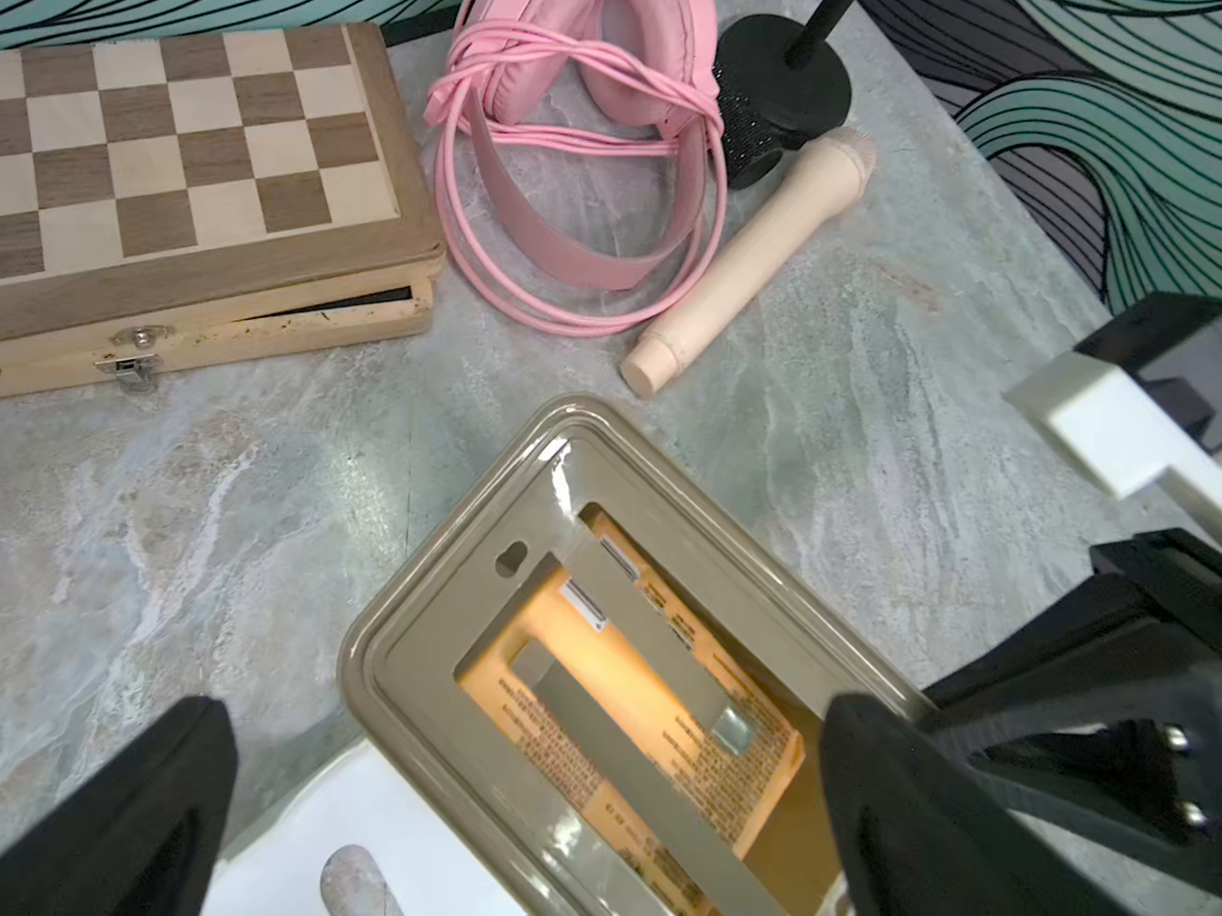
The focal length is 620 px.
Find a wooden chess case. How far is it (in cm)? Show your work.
Pixel: (66, 169)
Edge pixels: (51, 48), (80, 383)
Span in the image = √((80 - 51)² + (383 - 48)²) = 336 px
Actual span ≈ 15.3 cm
Distance = focal length · actual span / span in the image = 620 · 15.3 / 336 = 28.2 cm
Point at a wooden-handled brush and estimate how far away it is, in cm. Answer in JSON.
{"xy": [751, 254], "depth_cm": 36.8}
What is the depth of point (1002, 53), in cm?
50.3
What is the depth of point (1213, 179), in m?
0.434
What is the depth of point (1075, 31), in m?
0.462
